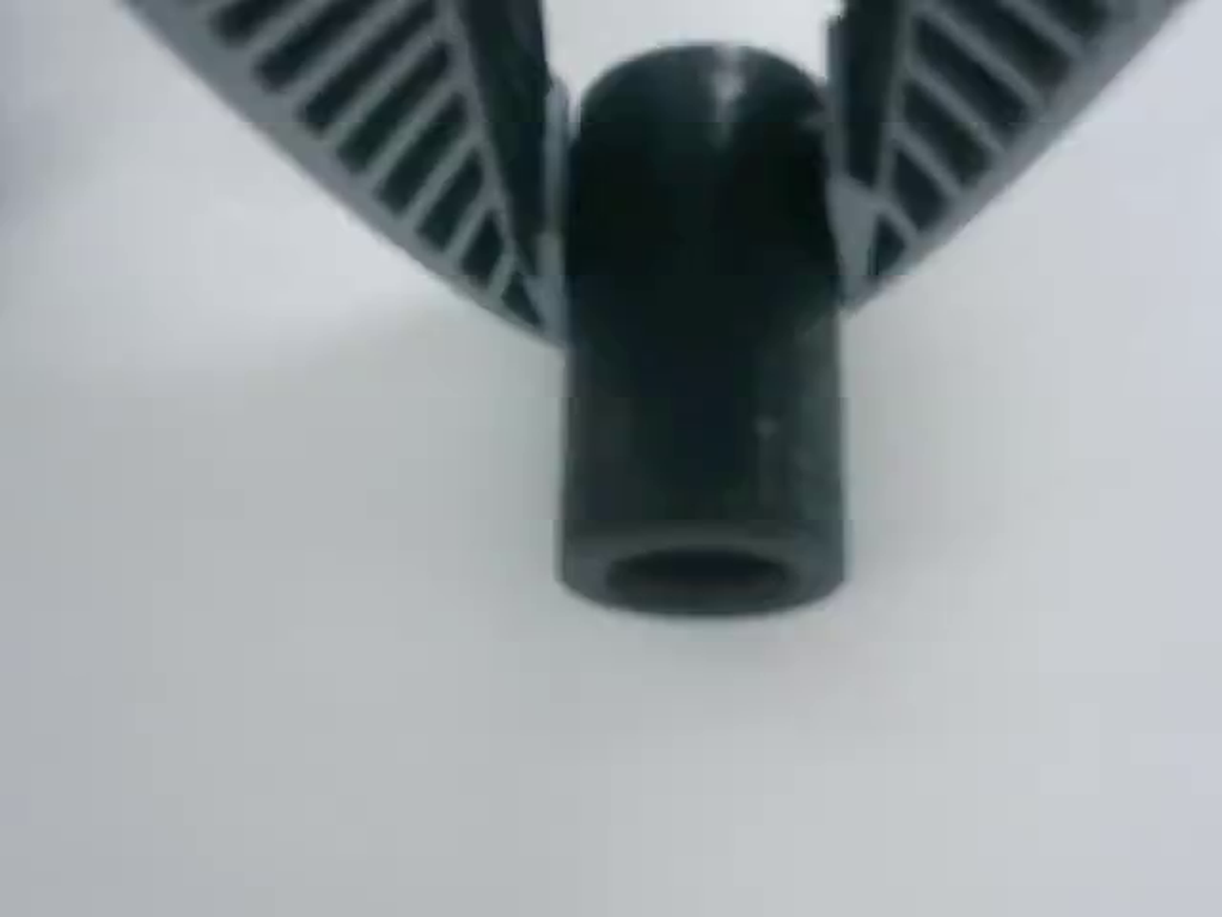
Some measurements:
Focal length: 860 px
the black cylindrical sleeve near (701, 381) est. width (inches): 1.1
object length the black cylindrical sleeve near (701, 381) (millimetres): 60
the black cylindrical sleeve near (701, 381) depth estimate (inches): 3.2
